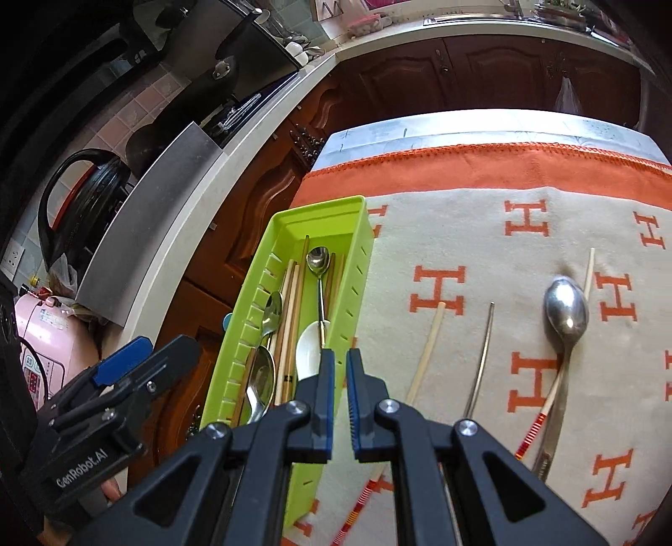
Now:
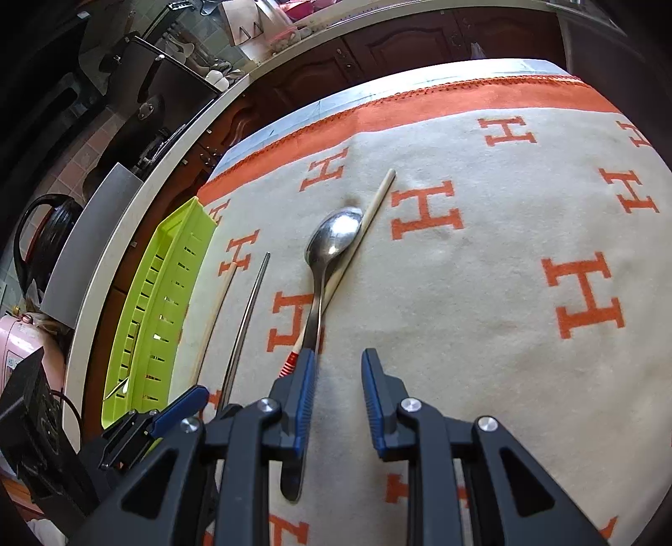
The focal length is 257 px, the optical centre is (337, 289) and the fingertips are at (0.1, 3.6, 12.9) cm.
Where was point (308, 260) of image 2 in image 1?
[551, 327]
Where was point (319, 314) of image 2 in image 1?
[565, 382]
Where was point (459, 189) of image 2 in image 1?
[633, 284]
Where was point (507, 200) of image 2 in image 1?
[656, 304]
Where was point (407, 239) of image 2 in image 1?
[611, 323]
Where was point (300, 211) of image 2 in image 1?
[517, 263]
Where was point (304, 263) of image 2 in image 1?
[539, 326]
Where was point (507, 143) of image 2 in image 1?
[652, 245]
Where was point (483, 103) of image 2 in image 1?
[631, 192]
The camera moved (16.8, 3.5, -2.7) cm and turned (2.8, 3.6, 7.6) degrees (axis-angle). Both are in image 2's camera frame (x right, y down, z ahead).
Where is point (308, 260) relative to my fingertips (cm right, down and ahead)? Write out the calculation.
In image 1: (551, 327)
Lens distortion: too large to triangulate
Depth: about 17.4 cm
Right of the camera = (x - centre x) * depth / focal length = (308 - 337) * 17.4 / 257 = -2.0 cm
Down from the camera = (y - centre y) * depth / focal length = (260 - 289) * 17.4 / 257 = -2.0 cm
Offset = (right, down, depth) - fingertips = (-2.0, -2.0, 17.4) - (0.1, 3.6, 12.9) = (-2.1, -5.6, 4.5) cm
If I closed now, would that point be between the fingertips? no
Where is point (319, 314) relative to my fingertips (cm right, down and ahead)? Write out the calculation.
In image 1: (565, 382)
Lens distortion: too large to triangulate
Depth: about 15.0 cm
Right of the camera = (x - centre x) * depth / focal length = (319 - 337) * 15.0 / 257 = -1.1 cm
Down from the camera = (y - centre y) * depth / focal length = (314 - 289) * 15.0 / 257 = 1.5 cm
Offset = (right, down, depth) - fingertips = (-1.1, 1.5, 15.0) - (0.1, 3.6, 12.9) = (-1.2, -2.1, 2.1) cm
If I closed now, would that point be between the fingertips? no
